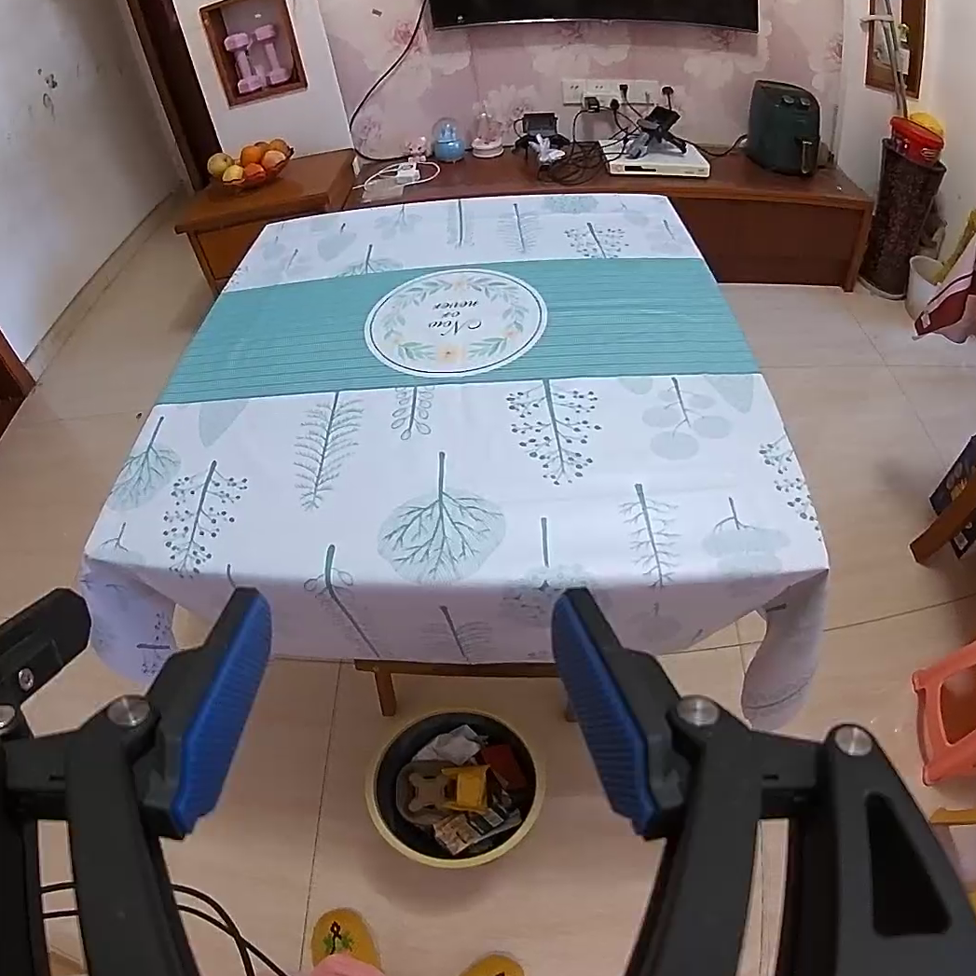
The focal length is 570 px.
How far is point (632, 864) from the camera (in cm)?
69.9
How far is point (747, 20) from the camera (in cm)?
120.5
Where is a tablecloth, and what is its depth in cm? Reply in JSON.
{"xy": [456, 479], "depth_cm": 47.4}
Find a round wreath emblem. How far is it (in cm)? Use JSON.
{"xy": [456, 323], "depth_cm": 61.7}
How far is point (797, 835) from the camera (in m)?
0.066
